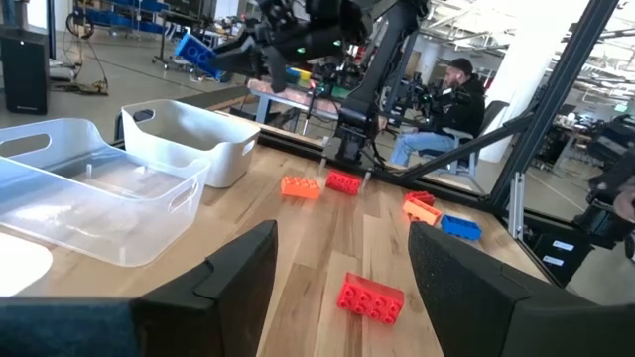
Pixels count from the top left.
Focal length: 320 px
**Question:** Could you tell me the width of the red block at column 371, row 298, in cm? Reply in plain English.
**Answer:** 3.3 cm, roughly.

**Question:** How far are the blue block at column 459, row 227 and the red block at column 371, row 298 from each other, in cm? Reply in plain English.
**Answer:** 31.5 cm

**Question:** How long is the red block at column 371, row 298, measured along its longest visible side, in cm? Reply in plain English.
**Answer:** I'd say 6.1 cm.

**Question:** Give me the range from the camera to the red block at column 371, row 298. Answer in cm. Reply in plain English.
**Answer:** It's roughly 32.3 cm from the lens.

